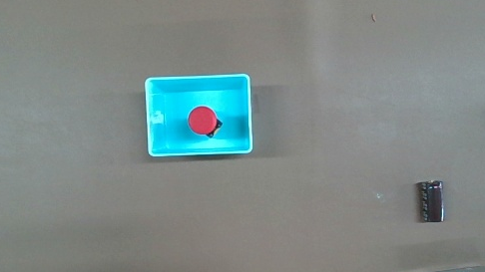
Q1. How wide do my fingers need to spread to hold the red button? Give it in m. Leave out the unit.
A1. 0.038

